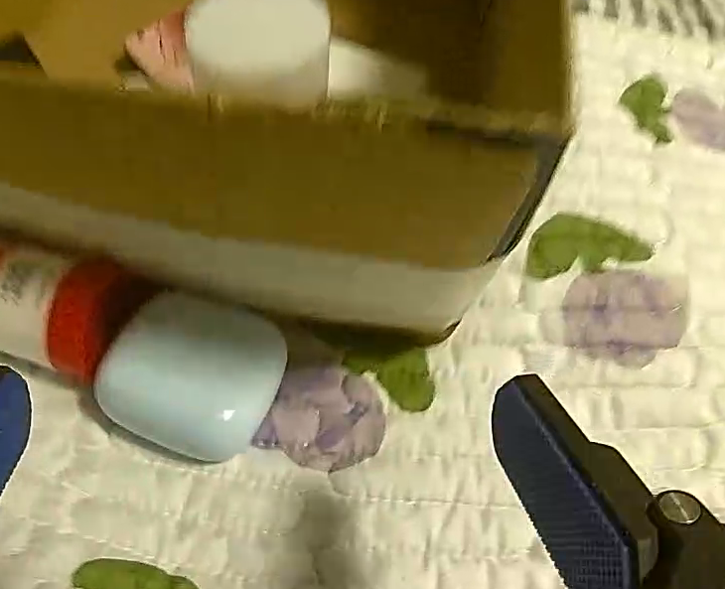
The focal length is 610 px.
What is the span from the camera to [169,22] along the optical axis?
238 millimetres

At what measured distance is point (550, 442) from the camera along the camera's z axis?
0.307 ft

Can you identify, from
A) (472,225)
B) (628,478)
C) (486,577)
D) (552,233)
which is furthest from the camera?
(552,233)

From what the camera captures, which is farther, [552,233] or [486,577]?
[552,233]

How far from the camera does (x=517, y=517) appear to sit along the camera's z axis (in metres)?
0.161

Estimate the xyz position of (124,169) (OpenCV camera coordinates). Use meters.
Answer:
(-0.052, -0.027, 0.124)

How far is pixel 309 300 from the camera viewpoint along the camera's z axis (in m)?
0.169

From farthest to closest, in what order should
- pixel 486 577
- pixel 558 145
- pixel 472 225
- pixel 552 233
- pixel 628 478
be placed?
pixel 552 233 > pixel 486 577 > pixel 472 225 > pixel 558 145 > pixel 628 478

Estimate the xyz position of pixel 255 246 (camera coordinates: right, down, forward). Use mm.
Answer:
(-25, -11, 144)

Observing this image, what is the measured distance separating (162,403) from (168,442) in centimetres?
1.1

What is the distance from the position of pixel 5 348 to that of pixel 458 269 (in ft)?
0.433

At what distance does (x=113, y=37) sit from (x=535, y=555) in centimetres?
26.1

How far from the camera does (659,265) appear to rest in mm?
216

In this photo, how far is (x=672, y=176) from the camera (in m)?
0.239

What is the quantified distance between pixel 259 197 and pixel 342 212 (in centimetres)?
1.8

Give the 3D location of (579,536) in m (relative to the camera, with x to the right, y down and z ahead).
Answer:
(0.033, 0.037, 0.083)

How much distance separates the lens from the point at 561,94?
0.109m

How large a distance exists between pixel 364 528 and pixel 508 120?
0.110 meters

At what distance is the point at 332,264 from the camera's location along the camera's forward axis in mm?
148

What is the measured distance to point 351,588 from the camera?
145 mm

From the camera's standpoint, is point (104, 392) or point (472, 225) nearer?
point (472, 225)

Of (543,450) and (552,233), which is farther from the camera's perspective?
(552,233)

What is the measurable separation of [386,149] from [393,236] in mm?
29
